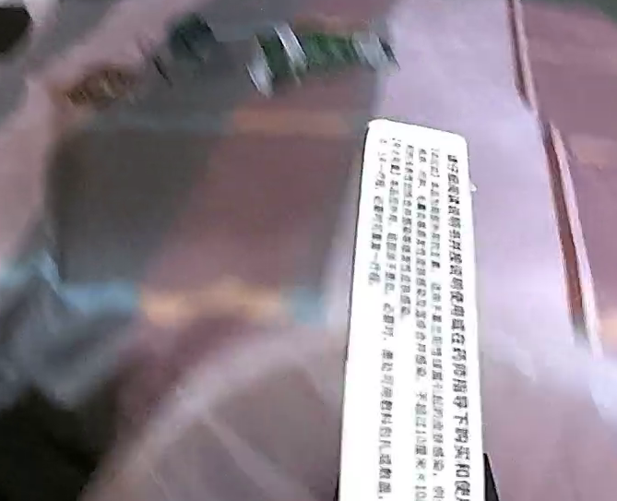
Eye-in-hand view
Is pixel (343, 125) more in the foreground than pixel (250, 256)?
No.
Pixel (414, 30) — depth? Roughly is fine. Reply in plain English.
Pixel (414, 30) lies at roughly 61 centimetres from the camera.
Of pixel (566, 13) and pixel (170, 174), is the latter farther from the camera?
No.
How much farther away does pixel (211, 179) sit than pixel (564, 455)? Roughly is fine. Reply in plain English.
From the viewpoint, pixel (211, 179) is farther than pixel (564, 455) by approximately 17 centimetres.
